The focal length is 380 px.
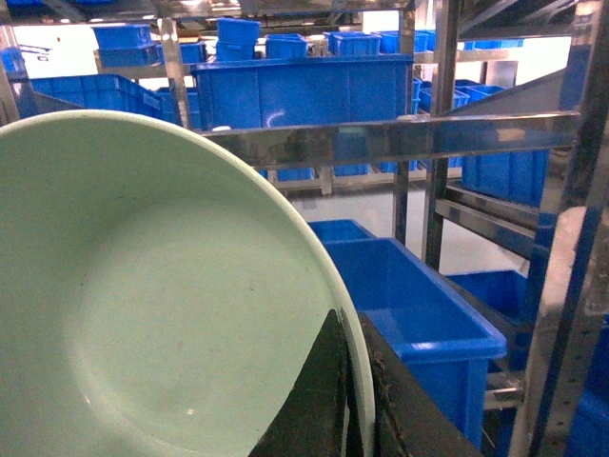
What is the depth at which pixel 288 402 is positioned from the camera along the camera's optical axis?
0.067 metres

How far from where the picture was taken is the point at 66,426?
124 mm

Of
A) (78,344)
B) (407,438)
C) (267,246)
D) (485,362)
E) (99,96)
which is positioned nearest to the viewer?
(407,438)

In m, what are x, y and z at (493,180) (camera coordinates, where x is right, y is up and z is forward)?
(0.539, 0.167, 1.126)

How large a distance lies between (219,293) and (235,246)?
0.055 ft

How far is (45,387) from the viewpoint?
124 mm

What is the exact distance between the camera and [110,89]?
846 millimetres

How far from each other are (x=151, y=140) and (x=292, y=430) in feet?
0.210

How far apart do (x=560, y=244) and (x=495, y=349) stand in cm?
24.8

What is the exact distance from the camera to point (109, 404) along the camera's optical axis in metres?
0.129

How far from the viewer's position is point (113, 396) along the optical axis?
0.129m

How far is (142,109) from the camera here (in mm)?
972

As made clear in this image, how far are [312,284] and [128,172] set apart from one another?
0.186 feet

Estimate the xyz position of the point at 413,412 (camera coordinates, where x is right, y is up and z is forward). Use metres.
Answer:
(0.018, -0.030, 0.066)

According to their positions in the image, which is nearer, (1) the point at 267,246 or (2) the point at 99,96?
(1) the point at 267,246

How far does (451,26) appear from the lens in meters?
1.015

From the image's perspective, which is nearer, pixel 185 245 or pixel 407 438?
pixel 407 438
